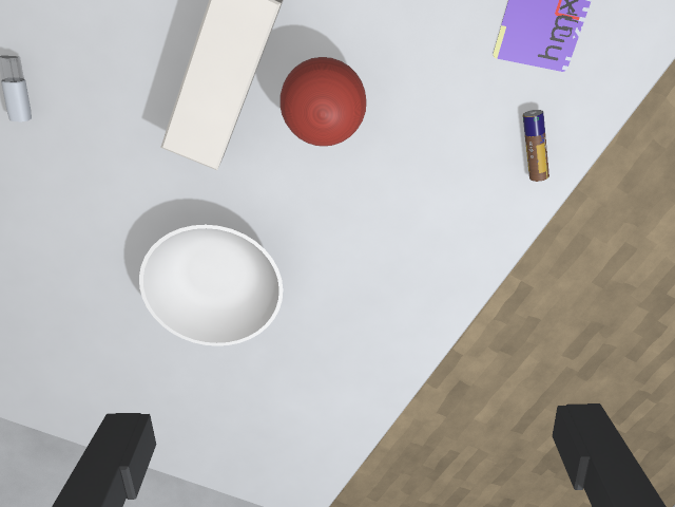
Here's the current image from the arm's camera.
What's the range from the camera to the ball near [323, 101]?
A) 38 cm
B) 61 cm
A)
Checking: how far is the plug near [15, 89] from my camera right now?
A) 19 cm
B) 41 cm
B)
how far away is the block near [218, 78] from the camera in this shot
A) 74 cm
B) 39 cm
C) 141 cm
D) 266 cm
B)
Give me the range from the camera to the battery near [536, 145].
A) 62 cm
B) 21 cm
C) 43 cm
D) 31 cm
C)
Estimate the distance between the camera and the bowl near [211, 285].
A) 87 cm
B) 29 cm
C) 50 cm
C)
Depth reading at the surface at [70, 330]?
A) 52 cm
B) 91 cm
A)
Find the depth of the surface at [354, 214].
A) 47 cm
B) 24 cm
C) 93 cm
A)
